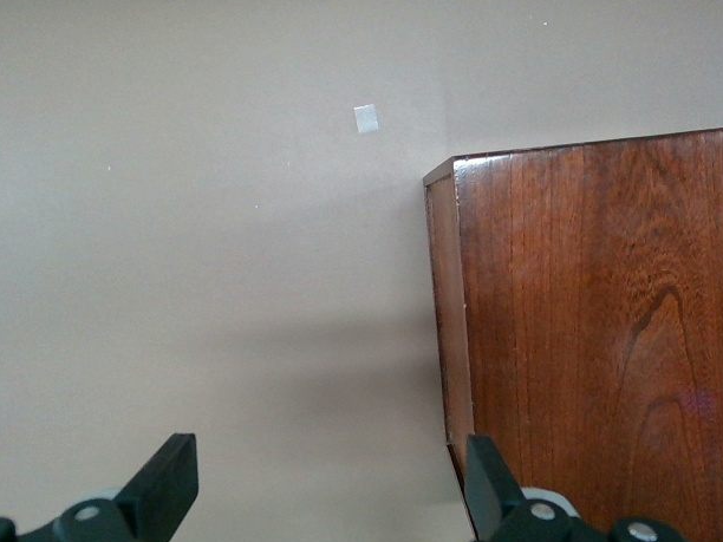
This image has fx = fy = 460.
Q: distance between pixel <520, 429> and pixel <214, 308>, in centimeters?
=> 37.4
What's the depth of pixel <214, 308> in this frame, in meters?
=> 0.558
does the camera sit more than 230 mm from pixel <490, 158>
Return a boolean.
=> True
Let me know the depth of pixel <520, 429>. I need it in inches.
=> 14.1
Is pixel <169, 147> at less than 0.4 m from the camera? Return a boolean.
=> False
